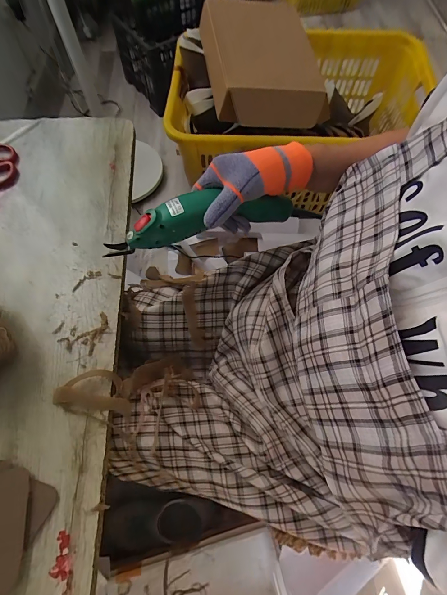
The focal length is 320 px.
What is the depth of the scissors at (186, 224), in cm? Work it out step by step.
Opposite edges: (103, 245), (291, 204)
True span parallel to the image plane: about 24.2 cm
Apparent span = sqrt((291 - 103)^2 + (245 - 204)^2) = 192 px
Depth = focal length * true span / apparent span = 320 * 24.2 / 192 = 40.3 cm
